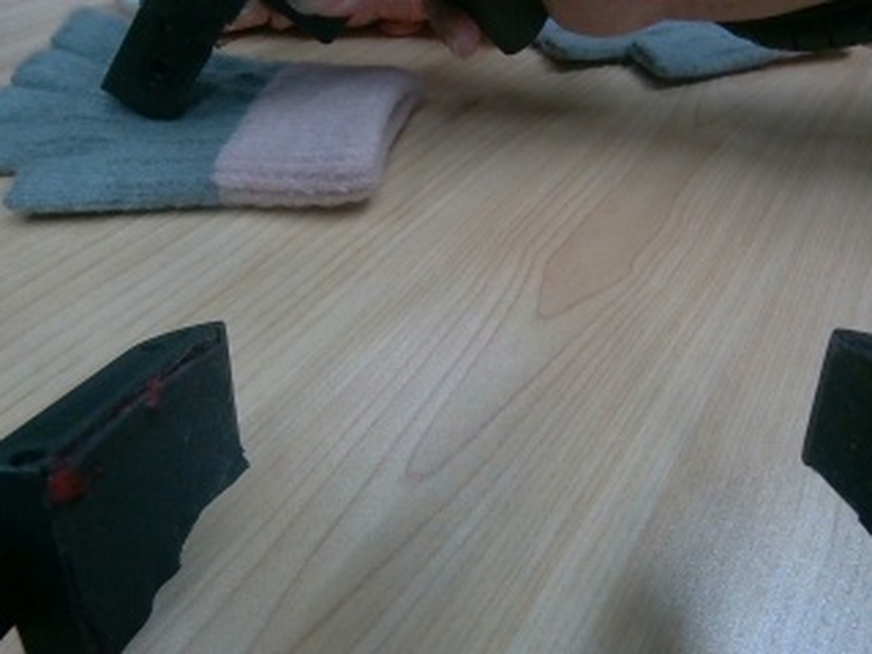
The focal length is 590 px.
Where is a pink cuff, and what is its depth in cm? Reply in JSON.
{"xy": [312, 143], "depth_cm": 19.2}
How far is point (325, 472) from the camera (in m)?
0.131
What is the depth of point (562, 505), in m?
0.127
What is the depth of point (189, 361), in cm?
7.7
